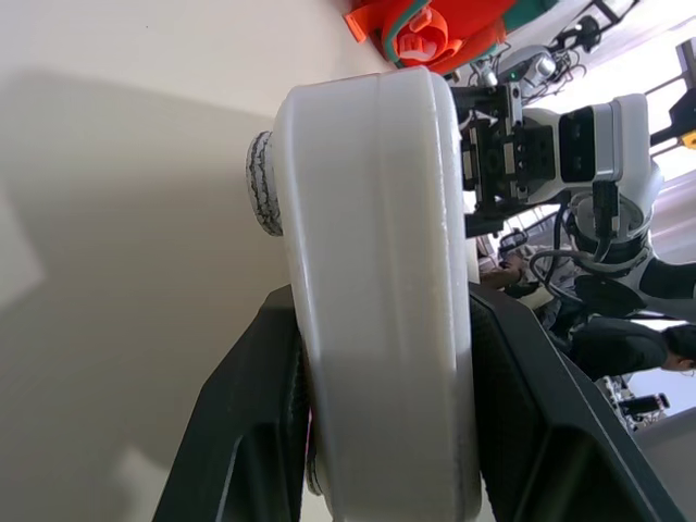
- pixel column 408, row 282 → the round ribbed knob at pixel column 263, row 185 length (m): 0.032
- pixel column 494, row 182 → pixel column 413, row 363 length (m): 0.243
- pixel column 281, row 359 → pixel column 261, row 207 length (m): 0.029
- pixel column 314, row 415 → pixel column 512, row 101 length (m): 0.243
